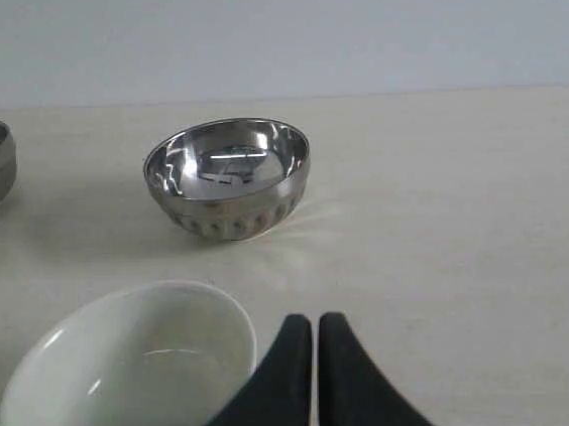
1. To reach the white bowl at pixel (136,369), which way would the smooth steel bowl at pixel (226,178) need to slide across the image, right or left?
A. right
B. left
B. left
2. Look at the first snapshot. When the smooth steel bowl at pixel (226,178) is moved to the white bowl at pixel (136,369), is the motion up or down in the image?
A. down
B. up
A. down
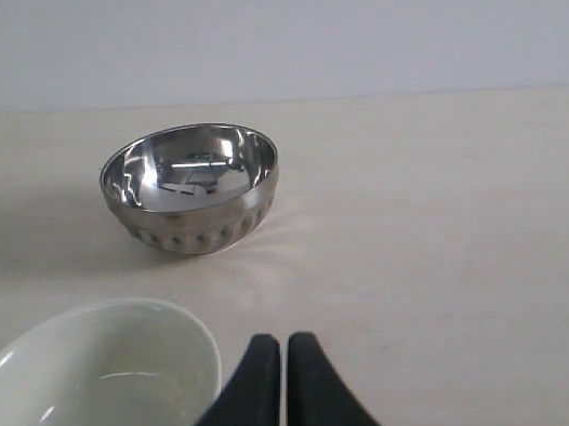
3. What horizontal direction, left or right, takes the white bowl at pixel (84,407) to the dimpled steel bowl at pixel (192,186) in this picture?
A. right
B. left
A. right
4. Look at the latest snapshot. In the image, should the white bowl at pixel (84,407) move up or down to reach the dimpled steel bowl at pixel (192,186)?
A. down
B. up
B. up
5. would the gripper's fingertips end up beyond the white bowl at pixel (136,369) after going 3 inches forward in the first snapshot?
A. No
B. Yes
A. No
